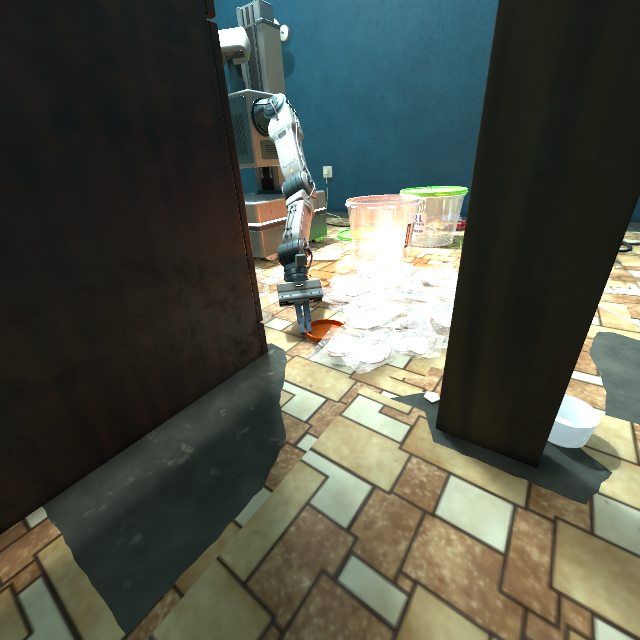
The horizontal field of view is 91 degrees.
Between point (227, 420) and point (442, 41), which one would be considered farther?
point (442, 41)

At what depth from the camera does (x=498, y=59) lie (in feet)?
0.917

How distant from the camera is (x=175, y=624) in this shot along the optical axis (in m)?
0.294

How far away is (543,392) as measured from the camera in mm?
372

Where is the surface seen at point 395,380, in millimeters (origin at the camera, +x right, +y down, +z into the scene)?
(146, 117, 600)

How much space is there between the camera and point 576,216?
292 mm

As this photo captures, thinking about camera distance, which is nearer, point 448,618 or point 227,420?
point 448,618

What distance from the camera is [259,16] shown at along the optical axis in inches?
49.42

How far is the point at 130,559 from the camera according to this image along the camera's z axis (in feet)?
1.138

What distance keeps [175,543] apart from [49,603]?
4.69 inches

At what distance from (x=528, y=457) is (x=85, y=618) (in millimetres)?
531

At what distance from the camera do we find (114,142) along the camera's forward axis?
389mm

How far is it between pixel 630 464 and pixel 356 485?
14.43 inches

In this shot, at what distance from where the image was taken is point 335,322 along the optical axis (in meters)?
0.811

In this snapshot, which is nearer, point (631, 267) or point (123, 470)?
point (123, 470)

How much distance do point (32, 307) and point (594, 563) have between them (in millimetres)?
667

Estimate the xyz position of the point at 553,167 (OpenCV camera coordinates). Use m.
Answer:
(0.216, -0.141, 0.287)

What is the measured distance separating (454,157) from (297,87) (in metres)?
1.381

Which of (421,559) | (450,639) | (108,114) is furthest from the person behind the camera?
(108,114)

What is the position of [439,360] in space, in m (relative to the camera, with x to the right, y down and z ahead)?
(0.250, 0.085, 0.651)

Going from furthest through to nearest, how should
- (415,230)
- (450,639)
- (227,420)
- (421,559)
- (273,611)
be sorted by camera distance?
1. (415,230)
2. (227,420)
3. (421,559)
4. (273,611)
5. (450,639)

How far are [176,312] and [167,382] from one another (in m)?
0.120

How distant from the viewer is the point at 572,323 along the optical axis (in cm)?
32.7
